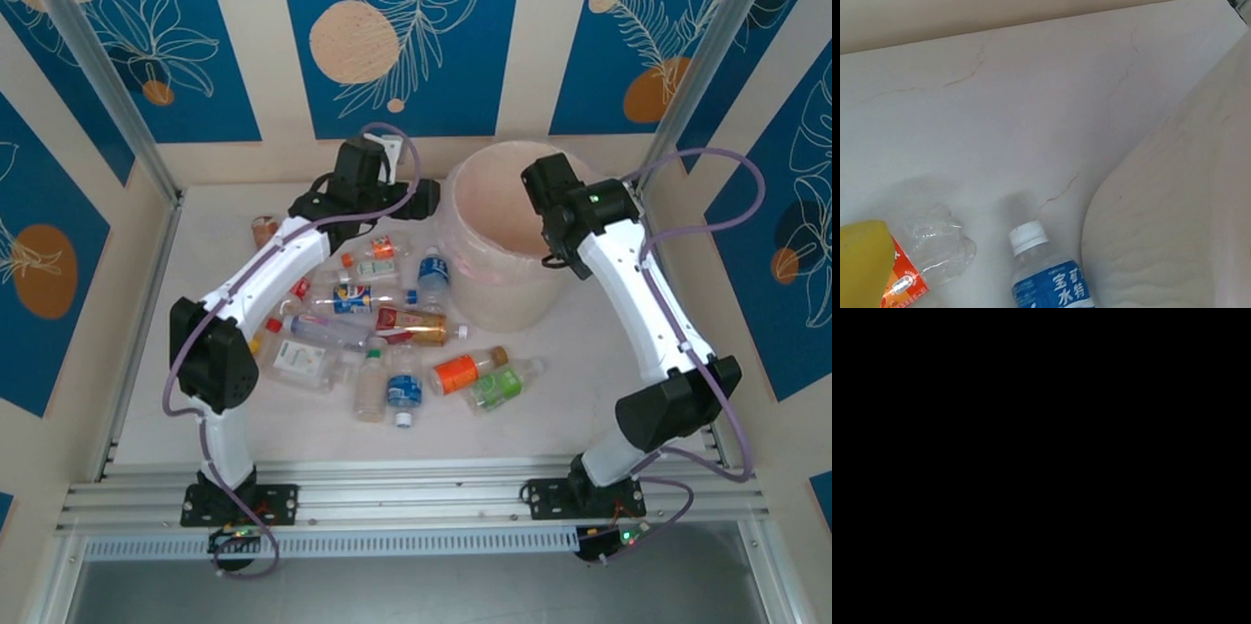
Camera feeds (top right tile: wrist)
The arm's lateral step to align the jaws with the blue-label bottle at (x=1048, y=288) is 1.6 cm left.
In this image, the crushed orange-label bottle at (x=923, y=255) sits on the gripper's left.
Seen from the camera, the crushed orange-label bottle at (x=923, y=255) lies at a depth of 26.9 cm.
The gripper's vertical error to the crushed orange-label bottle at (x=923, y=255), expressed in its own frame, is 14.7 cm down.
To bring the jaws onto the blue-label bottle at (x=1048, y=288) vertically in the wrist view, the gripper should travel 17.1 cm down.
